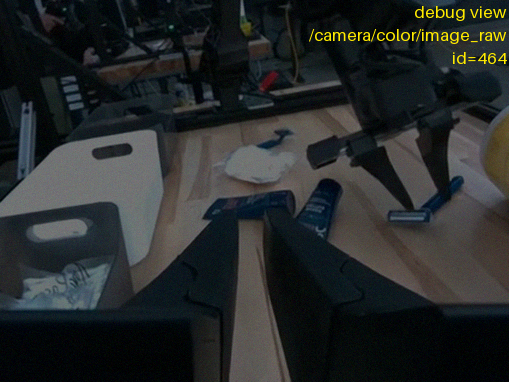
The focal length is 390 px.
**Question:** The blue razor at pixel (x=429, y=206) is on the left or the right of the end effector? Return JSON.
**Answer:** {"answer": "right"}

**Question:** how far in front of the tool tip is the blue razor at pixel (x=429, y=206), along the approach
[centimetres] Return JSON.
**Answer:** {"answer_cm": 25.4}

